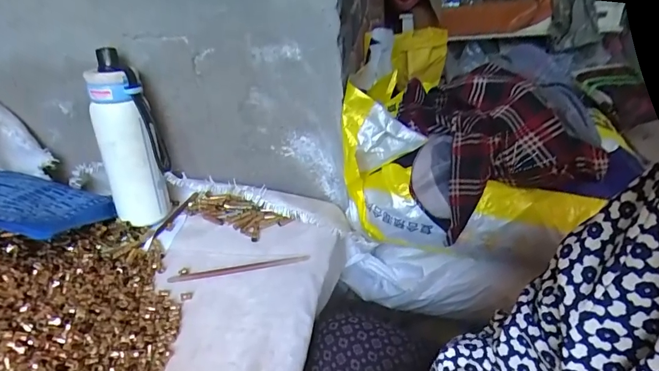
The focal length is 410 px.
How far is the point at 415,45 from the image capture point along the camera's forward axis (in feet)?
6.751

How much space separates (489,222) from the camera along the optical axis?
21.98 inches

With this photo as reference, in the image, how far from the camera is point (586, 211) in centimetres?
54.4

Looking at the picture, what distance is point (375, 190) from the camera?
636 mm

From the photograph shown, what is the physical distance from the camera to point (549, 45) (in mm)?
2045

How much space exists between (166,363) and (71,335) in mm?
93

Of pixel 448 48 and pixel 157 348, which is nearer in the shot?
pixel 157 348

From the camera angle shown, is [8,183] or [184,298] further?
[8,183]

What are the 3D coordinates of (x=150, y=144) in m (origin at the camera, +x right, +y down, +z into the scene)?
(-0.233, -0.054, 0.539)

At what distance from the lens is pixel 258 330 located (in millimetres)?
443

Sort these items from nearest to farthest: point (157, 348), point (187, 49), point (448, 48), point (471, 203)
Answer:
1. point (157, 348)
2. point (187, 49)
3. point (471, 203)
4. point (448, 48)

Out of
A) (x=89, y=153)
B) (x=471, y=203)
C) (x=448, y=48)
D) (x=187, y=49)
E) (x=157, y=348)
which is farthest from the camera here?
(x=448, y=48)

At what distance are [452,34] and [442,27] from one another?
79 mm

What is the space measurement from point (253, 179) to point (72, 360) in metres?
0.333

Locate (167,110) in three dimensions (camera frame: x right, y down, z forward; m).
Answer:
(-0.217, -0.101, 0.555)

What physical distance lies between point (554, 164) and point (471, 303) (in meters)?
0.250

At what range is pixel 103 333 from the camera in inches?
16.50

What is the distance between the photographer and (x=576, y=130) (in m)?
0.504

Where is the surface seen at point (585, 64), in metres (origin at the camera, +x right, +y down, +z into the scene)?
(1.108, -0.522, 1.789)

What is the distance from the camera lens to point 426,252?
0.653 m

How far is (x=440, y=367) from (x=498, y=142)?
302mm

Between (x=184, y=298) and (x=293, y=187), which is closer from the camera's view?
(x=184, y=298)

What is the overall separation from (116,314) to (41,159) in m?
0.306
